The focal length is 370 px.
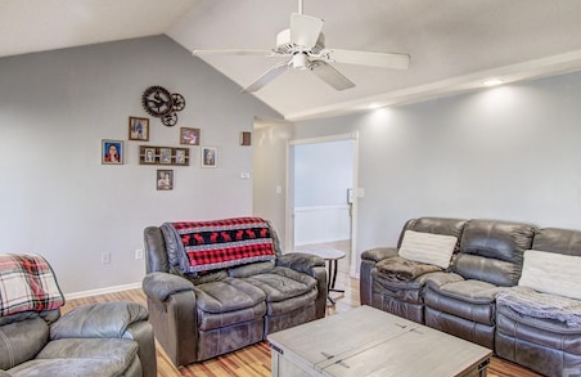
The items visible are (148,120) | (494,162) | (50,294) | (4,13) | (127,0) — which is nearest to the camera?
(50,294)

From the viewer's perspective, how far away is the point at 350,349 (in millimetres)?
2166

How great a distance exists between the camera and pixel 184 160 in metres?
4.97

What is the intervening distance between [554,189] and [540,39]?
1.36 m

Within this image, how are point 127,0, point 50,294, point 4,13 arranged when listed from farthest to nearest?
point 127,0 → point 4,13 → point 50,294

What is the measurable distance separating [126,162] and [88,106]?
2.54 feet

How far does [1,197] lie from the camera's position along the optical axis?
3812 mm

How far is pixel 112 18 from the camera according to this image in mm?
3528

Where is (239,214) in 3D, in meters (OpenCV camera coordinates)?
(-0.76, 0.38, 5.51)

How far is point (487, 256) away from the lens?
140 inches

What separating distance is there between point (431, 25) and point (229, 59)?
2579mm

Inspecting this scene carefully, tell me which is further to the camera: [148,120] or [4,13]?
[148,120]

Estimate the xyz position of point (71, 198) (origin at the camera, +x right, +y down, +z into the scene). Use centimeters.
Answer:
(-250, 11, 418)

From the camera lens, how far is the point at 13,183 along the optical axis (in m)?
3.86

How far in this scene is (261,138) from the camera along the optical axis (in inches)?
258

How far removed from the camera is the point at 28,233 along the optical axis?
3.96m

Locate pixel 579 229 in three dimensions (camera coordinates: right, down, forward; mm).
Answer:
(2527, 356, 3306)

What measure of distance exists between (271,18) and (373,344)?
3.03m

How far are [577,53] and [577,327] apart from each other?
211cm

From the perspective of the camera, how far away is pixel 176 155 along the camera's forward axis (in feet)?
16.1

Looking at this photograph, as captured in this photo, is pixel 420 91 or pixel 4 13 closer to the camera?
pixel 4 13

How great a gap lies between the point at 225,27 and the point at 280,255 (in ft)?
8.50

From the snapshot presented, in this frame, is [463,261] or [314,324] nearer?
[314,324]
